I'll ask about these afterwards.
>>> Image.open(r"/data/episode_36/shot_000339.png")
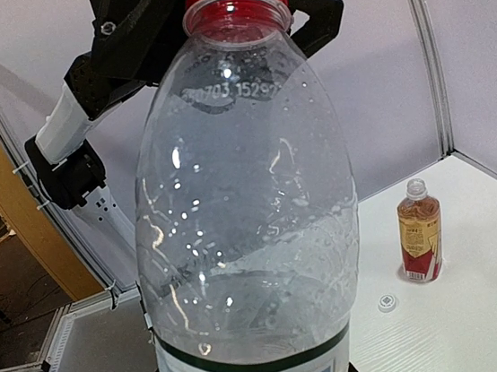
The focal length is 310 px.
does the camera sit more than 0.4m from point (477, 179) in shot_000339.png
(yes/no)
yes
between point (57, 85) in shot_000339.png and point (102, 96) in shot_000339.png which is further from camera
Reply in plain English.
Point (57, 85) in shot_000339.png, by depth.
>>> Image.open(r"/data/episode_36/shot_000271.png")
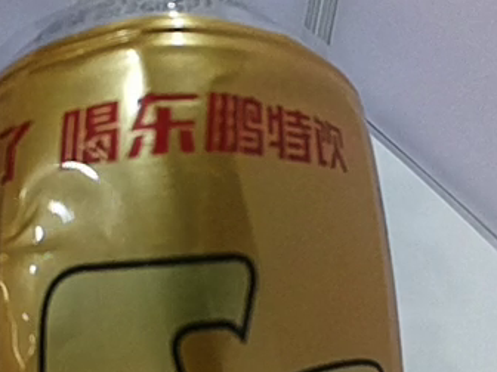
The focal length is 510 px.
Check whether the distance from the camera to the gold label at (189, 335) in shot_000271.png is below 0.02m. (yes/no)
no
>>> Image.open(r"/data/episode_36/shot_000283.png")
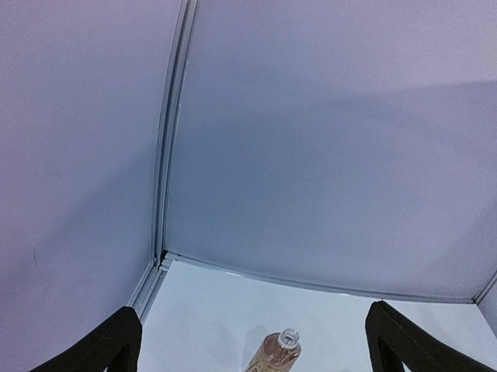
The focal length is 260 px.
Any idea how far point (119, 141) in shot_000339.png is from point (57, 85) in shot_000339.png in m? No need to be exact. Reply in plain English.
0.20m or so.
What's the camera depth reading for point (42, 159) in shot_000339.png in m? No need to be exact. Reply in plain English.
I'd say 0.37m.
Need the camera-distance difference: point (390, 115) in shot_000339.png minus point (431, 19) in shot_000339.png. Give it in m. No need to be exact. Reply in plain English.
0.17m, approximately.
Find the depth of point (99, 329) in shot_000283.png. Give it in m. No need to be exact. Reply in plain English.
It's 0.07m away.
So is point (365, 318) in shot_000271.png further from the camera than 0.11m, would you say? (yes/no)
no
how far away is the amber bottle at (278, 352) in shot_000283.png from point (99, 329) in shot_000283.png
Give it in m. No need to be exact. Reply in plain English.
Somewhere around 0.36m.
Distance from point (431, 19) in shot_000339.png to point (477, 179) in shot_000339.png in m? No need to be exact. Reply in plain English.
Roughly 0.39m in a straight line.
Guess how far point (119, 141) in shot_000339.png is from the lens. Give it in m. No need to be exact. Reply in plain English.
Looks like 0.65m.
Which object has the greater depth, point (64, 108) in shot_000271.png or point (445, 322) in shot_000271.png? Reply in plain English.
Point (445, 322) in shot_000271.png sits farther back.
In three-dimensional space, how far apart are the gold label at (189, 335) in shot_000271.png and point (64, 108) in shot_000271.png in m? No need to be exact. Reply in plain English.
Somewhere around 0.03m.
